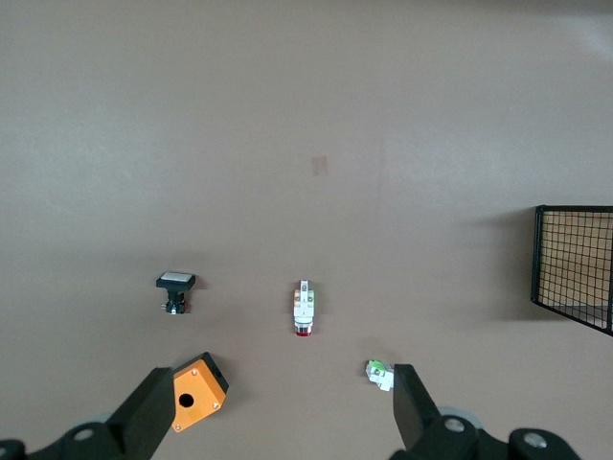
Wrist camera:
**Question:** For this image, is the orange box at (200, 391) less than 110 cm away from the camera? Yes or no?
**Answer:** yes

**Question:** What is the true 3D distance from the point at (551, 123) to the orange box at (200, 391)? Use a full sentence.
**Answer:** The vector from the point at (551, 123) to the orange box at (200, 391) has a length of 66.9 cm.

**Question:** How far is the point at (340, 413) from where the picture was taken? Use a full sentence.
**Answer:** The range from the camera to the point at (340, 413) is 60.6 cm.

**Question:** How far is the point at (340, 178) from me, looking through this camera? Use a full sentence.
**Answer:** The image puts the point at (340, 178) at a depth of 57.6 cm.

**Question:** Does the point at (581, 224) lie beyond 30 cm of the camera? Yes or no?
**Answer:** yes

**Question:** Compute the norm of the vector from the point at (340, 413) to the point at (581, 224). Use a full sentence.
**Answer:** Between the point at (340, 413) and the point at (581, 224), the distance is 46.5 cm.

